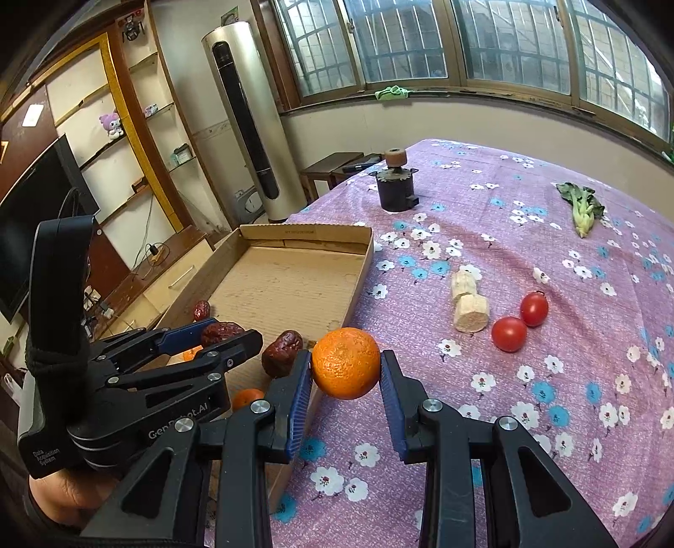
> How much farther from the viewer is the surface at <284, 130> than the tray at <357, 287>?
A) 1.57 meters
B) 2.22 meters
A
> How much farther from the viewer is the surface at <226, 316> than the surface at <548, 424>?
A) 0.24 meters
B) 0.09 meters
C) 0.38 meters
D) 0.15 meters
D
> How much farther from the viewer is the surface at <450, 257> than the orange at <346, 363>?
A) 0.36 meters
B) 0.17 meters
B
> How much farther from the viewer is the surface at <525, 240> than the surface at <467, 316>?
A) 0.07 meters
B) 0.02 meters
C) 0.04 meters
A
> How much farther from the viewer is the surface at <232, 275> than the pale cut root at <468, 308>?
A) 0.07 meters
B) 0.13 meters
B
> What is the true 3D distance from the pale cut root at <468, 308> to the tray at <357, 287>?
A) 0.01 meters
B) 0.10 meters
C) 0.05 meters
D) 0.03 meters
B
